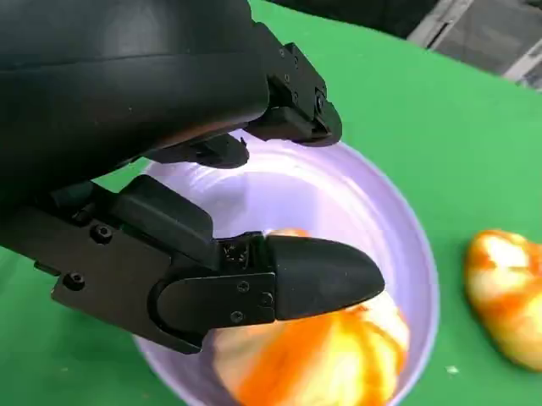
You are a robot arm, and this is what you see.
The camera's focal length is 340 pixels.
> How far into the scene is the bread at column 322, row 356, counting from the camera? In centimeters, please.
14.8
> Can you see a plate? Return a boolean.
true
